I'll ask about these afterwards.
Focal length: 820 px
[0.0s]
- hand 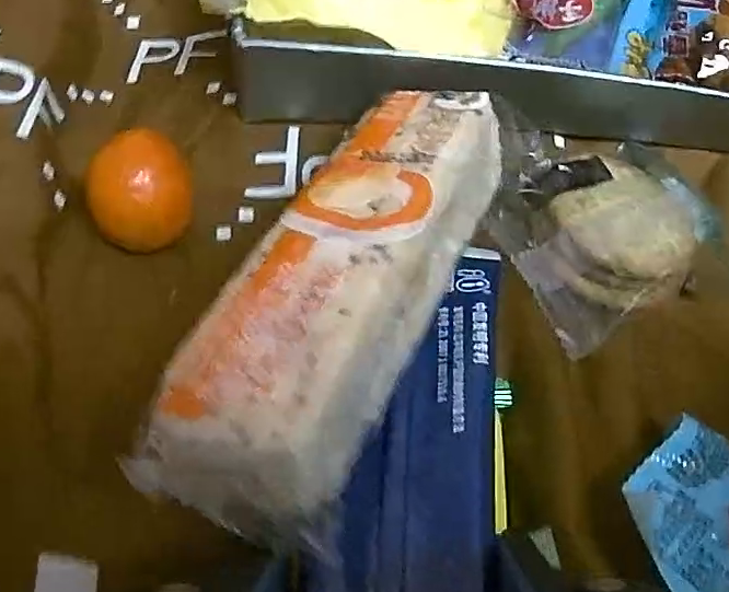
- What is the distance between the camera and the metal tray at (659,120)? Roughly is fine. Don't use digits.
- twenty-five centimetres
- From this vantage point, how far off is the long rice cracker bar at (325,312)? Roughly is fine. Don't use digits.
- fifteen centimetres
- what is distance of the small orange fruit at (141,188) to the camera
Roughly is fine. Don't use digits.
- twenty-one centimetres
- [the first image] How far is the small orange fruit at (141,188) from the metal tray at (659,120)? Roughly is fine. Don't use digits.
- sixteen centimetres
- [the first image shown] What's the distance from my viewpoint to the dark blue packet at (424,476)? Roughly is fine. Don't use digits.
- fifteen centimetres
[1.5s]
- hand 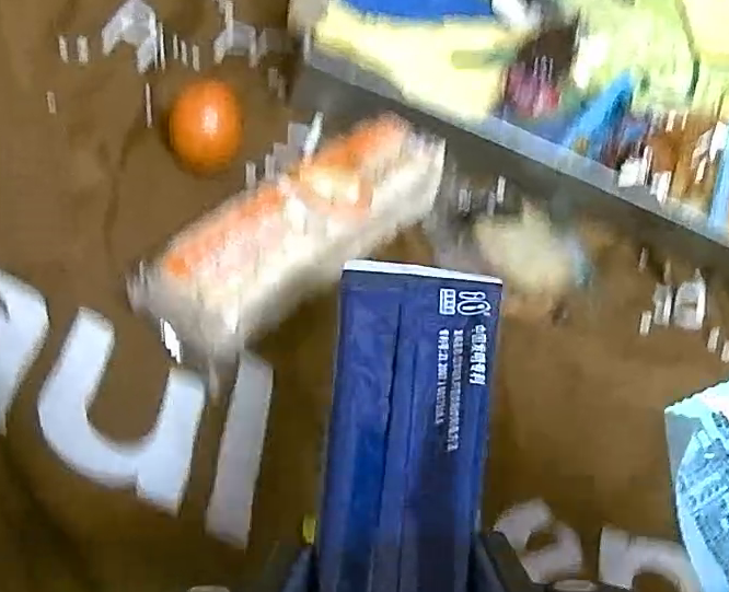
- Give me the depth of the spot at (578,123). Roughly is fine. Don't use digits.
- thirty-eight centimetres
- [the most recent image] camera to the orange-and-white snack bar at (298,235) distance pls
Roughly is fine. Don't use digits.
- twenty-seven centimetres
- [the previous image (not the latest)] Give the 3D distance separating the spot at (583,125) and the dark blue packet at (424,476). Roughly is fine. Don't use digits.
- fifteen centimetres
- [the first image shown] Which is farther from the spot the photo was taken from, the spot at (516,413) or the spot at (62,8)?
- the spot at (62,8)
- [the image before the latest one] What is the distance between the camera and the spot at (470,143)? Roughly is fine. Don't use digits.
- nineteen centimetres
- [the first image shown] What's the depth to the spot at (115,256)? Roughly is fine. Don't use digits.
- twenty-two centimetres
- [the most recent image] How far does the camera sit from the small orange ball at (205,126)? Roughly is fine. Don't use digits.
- thirty-one centimetres
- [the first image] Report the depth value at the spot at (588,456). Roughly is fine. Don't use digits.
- twenty centimetres
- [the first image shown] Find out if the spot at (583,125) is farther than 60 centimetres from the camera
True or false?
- false
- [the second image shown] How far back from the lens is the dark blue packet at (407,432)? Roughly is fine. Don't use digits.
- fifteen centimetres
